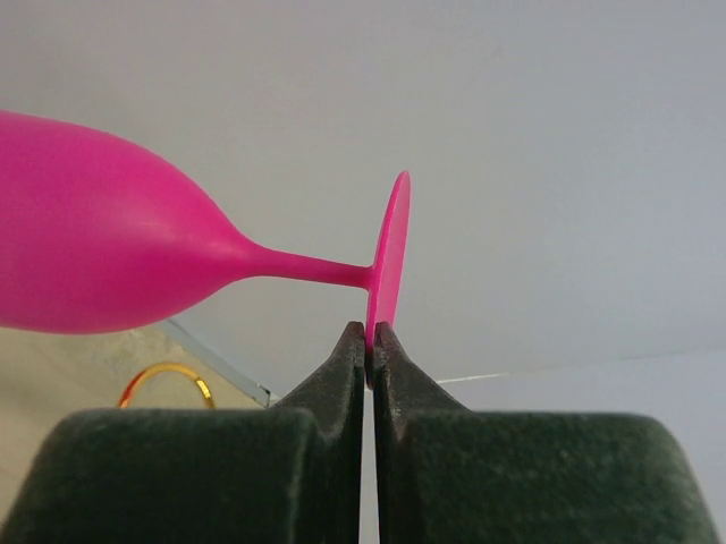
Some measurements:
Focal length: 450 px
[request] Tell me the distance from the camera to pixel (20,68). [cm] Leave out the unit.
[reply] 31.7
[request] Could you figure out which of pixel (87,229) and pixel (18,102) is farther away?
[reply] pixel (18,102)
[request] Let me check the distance from pixel (20,68) to pixel (566,160). [cm] Leave out the unit.
[reply] 41.4
[request] Depth to pixel (566,160), please. [cm] Leave out the unit.
[reply] 35.4
[request] Could you tell me how far apart pixel (87,229) and pixel (18,102) really are in cm? Leave out the unit.
[reply] 30.0
[request] Estimate the distance between the camera and pixel (636,498). [cm] Leave out the unit.
[reply] 3.0
